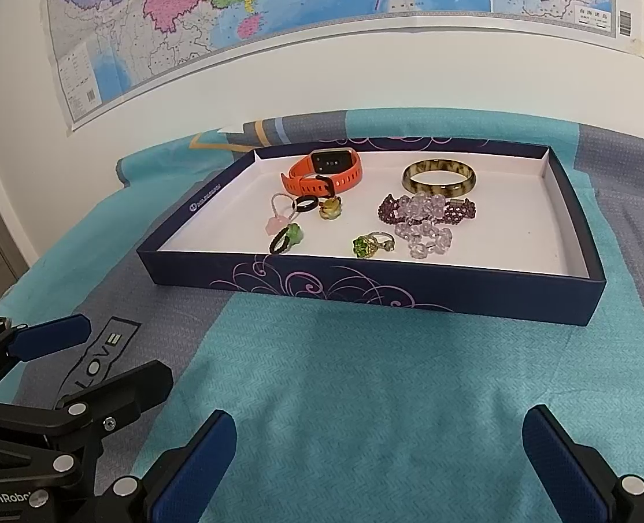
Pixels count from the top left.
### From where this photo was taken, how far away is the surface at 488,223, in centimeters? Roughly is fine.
23 centimeters

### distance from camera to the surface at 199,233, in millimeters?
293 millimeters

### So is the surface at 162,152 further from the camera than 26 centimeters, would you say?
Yes

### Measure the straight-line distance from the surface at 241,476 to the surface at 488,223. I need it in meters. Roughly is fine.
0.22 meters

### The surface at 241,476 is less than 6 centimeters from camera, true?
No

